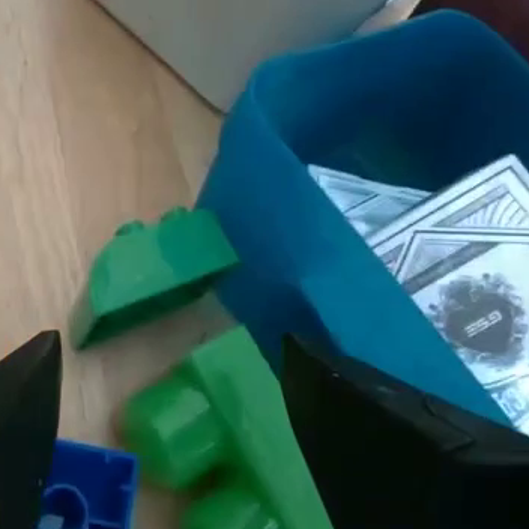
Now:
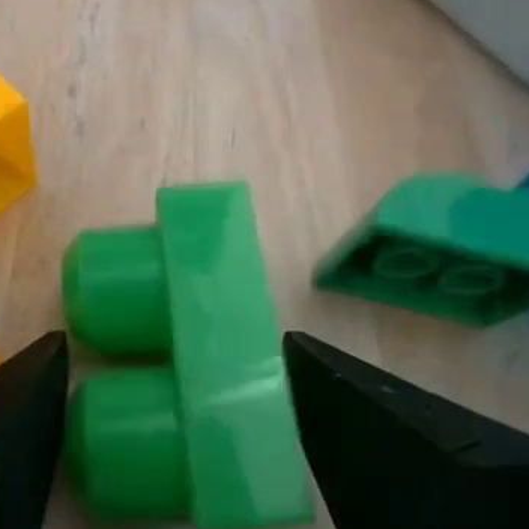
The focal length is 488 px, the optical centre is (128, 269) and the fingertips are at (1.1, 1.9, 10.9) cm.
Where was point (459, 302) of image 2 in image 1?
[166, 311]
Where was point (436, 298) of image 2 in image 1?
[149, 312]
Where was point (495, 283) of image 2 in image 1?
[176, 295]
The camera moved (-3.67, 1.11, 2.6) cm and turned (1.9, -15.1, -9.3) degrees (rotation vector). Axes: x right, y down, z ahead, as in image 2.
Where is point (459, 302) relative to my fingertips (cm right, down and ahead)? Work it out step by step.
Match in image 1: (166, 311)
Lens distortion: small
Corrected for the turn = (166, 311) rotated by (-1.9, 15.1, 9.3) degrees = (292, 347)
Parallax in x = 292 − 459 = -167 px
Pixels from centre = 292 − 128 = 164 px
Depth = (focal length × move right − pixels from centre × move ahead) ÷ parallax = (488 × (-3.67) − 164 × 2.6) ÷ (-167) = (-1790.96 − 426.4) ÷ (-167) = -2217.36 ÷ (-167) = 13.3 cm
Right of the camera = (x − centre x) × depth ÷ focal length = (459 − 128) × 13.3 ÷ 488 = 9.0 cm
Down from the camera = (y − centre y) × depth ÷ focal length = (302 − 269) × 13.3 ÷ 488 = 0.9 cm
Offset = (right, down, depth) − fingertips = (9.0, 0.9, 13.3) − (1.1, 1.9, 10.9) = (7.9, -1.0, 2.4) cm
Between the fingers? no
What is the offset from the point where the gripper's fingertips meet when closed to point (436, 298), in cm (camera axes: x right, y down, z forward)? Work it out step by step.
Match in image 1: (149, 312)
Lens distortion: small
Corrected for the turn = (149, 312) rotated by (-1.9, 15.1, 9.3) degrees = (273, 345)
Parallax in x = 273 − 436 = -163 px
Pixels from centre = 273 − 128 = 145 px
Depth = (focal length × move right − pixels from centre × move ahead) ÷ parallax = (488 × (-3.67) − 145 × 2.6) ÷ (-163) = (-1790.96 − 377) ÷ (-163) = -2167.96 ÷ (-163) = 13.3 cm
Right of the camera = (x − centre x) × depth ÷ focal length = (436 − 128) × 13.3 ÷ 488 = 8.4 cm
Down from the camera = (y − centre y) × depth ÷ focal length = (298 − 269) × 13.3 ÷ 488 = 0.8 cm
Offset = (right, down, depth) − fingertips = (8.4, 0.8, 13.3) − (1.1, 1.9, 10.9) = (7.3, -1.1, 2.4) cm
Between the fingers? no
